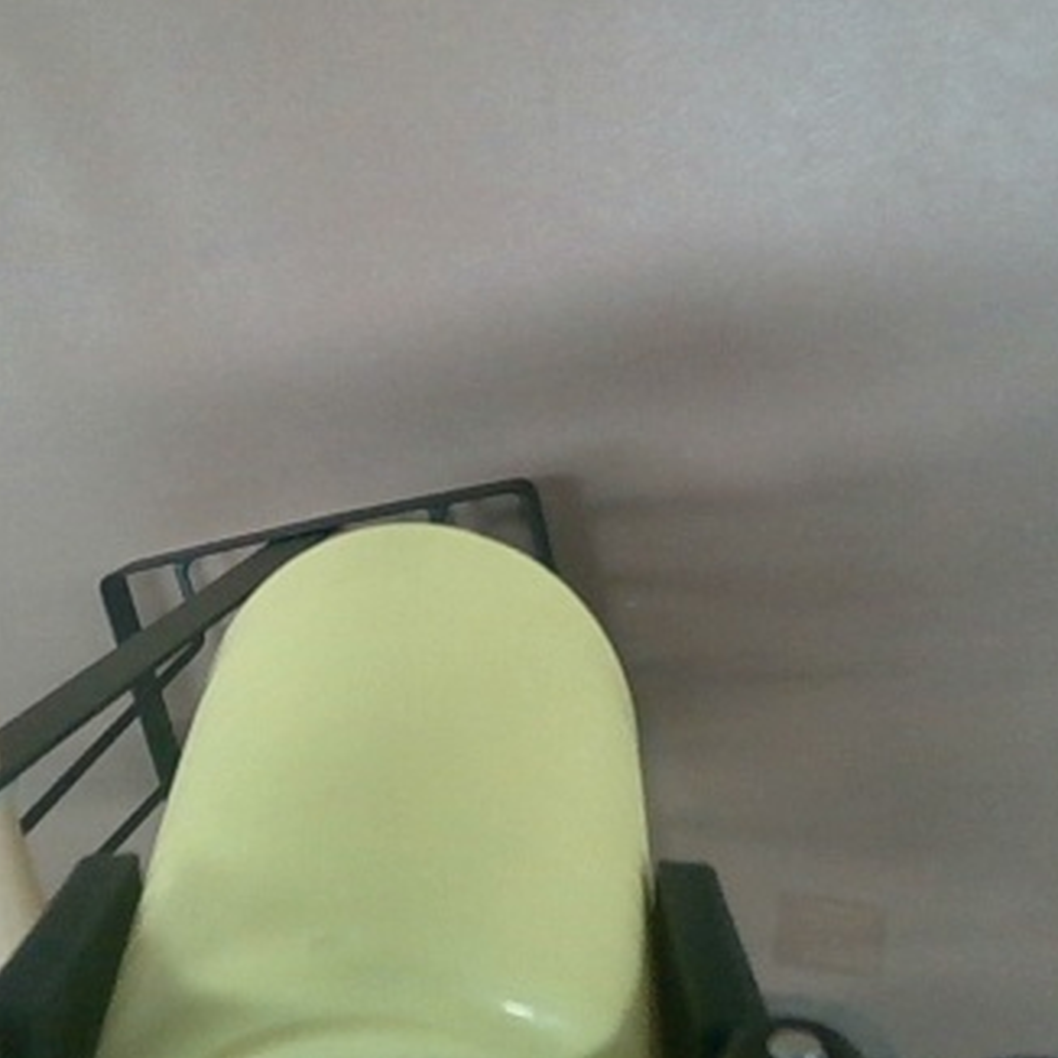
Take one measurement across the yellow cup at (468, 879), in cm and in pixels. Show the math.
True size ≈ 5.5 cm
Edges: (150, 879), (644, 879)
Size in pixels = 644 - 150 = 494 px
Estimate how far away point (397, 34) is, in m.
0.327
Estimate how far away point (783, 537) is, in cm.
33.2
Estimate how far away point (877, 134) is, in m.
0.308
